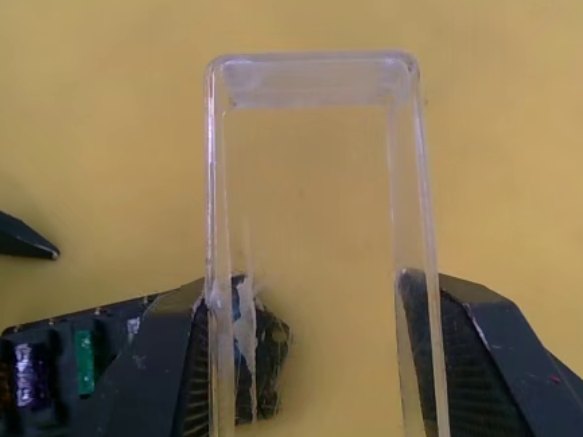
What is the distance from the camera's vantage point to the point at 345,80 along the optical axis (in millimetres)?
101

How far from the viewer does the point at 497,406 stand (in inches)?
2.54

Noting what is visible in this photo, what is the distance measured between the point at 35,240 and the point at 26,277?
0.63 inches

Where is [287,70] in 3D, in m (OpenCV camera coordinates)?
(-0.001, -0.027, 0.101)

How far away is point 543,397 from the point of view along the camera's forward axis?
0.204ft

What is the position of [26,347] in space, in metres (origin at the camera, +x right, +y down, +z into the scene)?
(-0.082, 0.040, 0.159)

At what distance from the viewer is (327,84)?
10.1 cm

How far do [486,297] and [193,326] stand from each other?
4.2 centimetres

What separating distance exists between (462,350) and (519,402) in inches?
0.52

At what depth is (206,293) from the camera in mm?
86

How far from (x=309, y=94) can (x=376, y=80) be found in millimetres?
13

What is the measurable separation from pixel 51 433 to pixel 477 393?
13.3 centimetres

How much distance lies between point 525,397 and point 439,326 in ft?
0.066

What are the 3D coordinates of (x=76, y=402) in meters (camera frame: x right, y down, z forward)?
(-0.064, 0.055, 0.154)

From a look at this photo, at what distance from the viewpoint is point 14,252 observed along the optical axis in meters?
0.199

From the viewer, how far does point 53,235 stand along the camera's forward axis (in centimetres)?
21.0

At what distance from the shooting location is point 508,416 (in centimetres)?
6.2

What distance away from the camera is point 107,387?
6.3cm
